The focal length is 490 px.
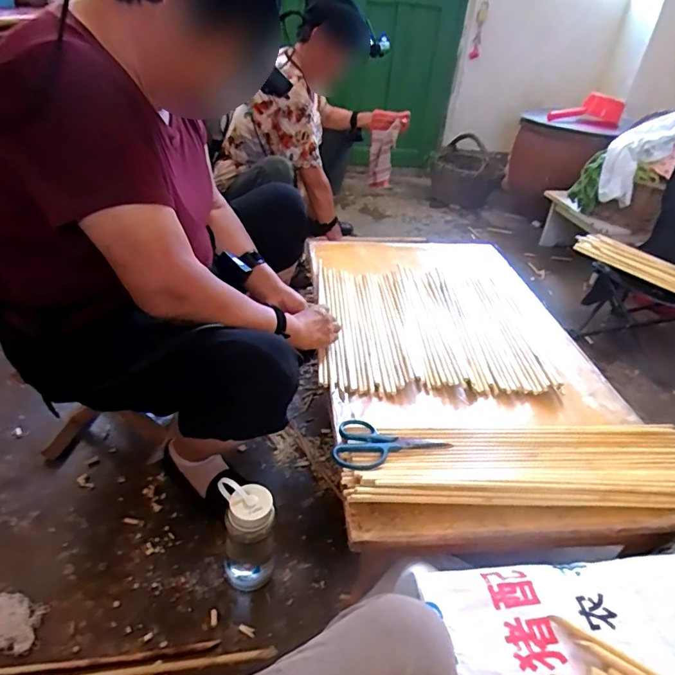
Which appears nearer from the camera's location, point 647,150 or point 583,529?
point 583,529

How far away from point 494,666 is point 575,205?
1528 millimetres

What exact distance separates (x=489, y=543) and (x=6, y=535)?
31.23 inches

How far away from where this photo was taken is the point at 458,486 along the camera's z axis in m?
0.667

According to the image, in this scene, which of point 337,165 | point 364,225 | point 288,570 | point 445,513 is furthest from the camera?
point 364,225

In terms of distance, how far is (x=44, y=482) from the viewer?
943 millimetres

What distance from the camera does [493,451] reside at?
0.737 m

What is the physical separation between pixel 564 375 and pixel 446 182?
4.537 feet

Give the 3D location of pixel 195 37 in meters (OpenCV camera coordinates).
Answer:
(-0.190, -0.400, 0.661)

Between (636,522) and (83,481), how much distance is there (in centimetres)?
93.6

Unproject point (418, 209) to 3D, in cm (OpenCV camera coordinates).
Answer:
(33.7, -53.4, 207.0)

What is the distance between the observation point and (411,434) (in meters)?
0.753

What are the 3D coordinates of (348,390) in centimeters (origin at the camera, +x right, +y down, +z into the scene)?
(1.8, 9.2, 85.6)

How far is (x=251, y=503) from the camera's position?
736 millimetres

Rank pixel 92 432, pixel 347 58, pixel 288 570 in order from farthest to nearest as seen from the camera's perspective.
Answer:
1. pixel 347 58
2. pixel 92 432
3. pixel 288 570

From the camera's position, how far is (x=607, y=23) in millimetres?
1854

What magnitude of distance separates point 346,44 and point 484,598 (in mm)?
1254

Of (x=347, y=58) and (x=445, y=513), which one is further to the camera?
(x=347, y=58)

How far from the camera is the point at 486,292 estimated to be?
3.658 ft

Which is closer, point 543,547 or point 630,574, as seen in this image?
point 630,574

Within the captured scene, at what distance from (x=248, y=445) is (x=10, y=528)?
1.431ft

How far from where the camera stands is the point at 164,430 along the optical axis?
1054 millimetres

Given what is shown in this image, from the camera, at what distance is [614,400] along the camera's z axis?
2.876 ft
